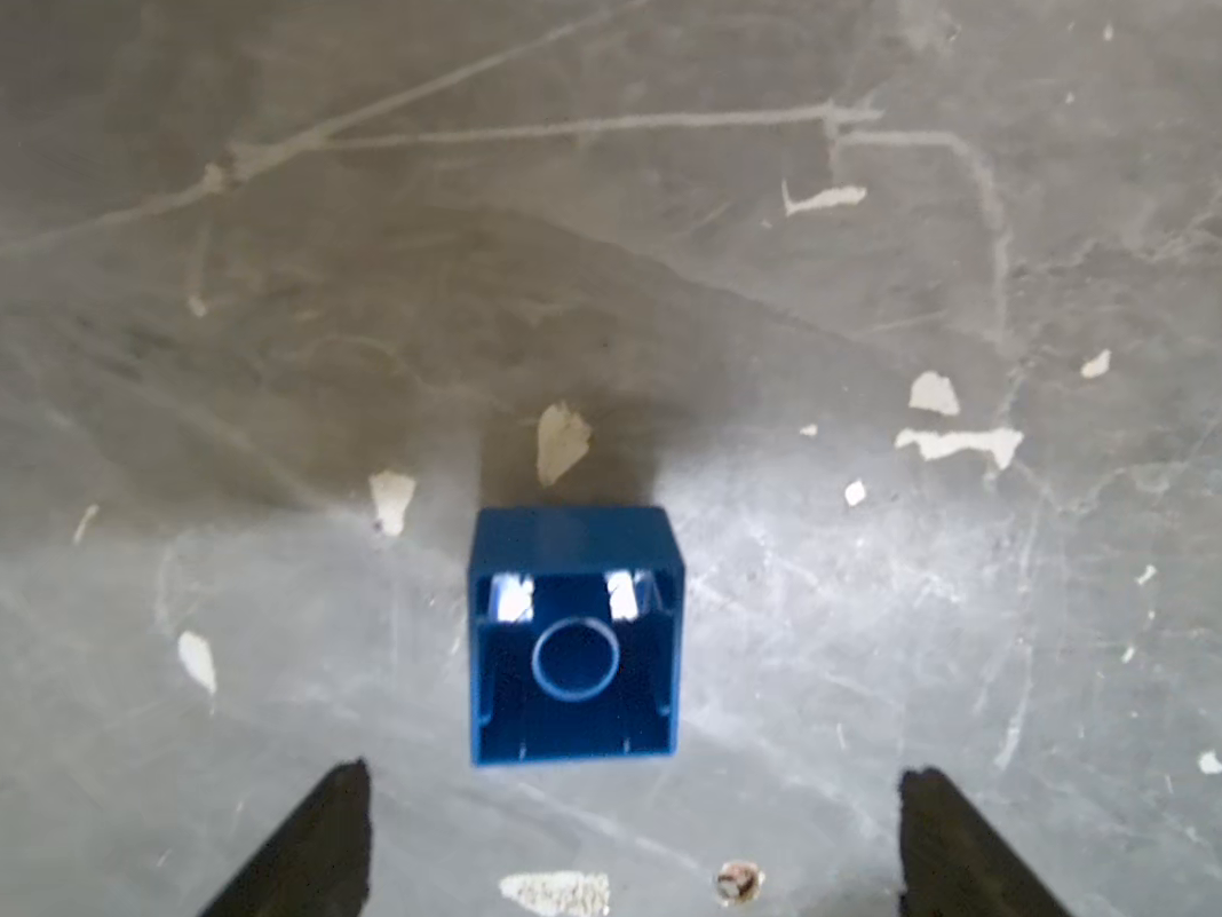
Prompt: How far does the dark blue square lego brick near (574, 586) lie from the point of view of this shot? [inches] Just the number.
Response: 4.4

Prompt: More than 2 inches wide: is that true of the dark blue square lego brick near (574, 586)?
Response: no

